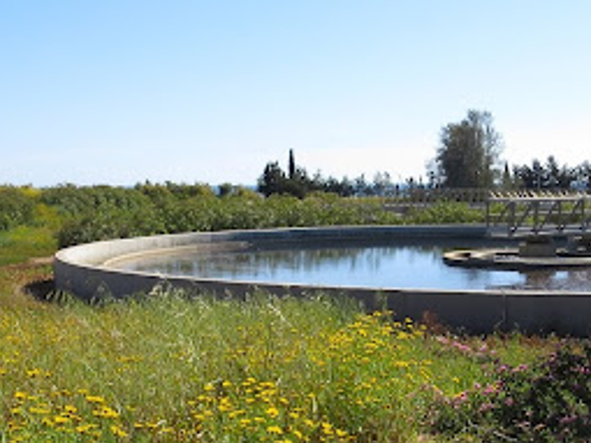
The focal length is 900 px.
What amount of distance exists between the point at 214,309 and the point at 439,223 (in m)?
18.2

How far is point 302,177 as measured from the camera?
45.0 metres

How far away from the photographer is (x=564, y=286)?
42.7 feet

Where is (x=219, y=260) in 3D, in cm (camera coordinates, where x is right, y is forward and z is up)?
(-161, 1887, -84)

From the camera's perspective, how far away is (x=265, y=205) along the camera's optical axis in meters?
28.6

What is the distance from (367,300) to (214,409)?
532cm

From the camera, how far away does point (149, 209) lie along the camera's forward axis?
2611cm

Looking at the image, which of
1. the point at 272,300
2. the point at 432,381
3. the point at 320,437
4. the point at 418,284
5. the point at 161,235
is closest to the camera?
the point at 320,437

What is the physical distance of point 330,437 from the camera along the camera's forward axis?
508 cm

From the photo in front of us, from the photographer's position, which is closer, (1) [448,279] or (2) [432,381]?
(2) [432,381]

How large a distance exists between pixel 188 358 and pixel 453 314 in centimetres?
451

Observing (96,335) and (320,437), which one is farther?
(96,335)

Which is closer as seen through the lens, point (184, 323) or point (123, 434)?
point (123, 434)

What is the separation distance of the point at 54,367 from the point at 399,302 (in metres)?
5.02

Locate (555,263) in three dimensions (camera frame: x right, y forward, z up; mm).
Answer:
(4495, 15576, -731)

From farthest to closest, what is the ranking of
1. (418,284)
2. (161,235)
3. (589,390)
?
1. (161,235)
2. (418,284)
3. (589,390)

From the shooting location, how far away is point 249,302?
9231mm

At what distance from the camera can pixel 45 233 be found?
78.8 feet

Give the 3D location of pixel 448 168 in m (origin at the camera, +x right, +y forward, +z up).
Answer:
(7.95, 46.89, 2.75)

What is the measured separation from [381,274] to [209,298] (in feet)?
19.7

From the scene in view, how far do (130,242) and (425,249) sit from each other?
276 inches

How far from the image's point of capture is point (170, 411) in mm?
4845

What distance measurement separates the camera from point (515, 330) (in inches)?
351
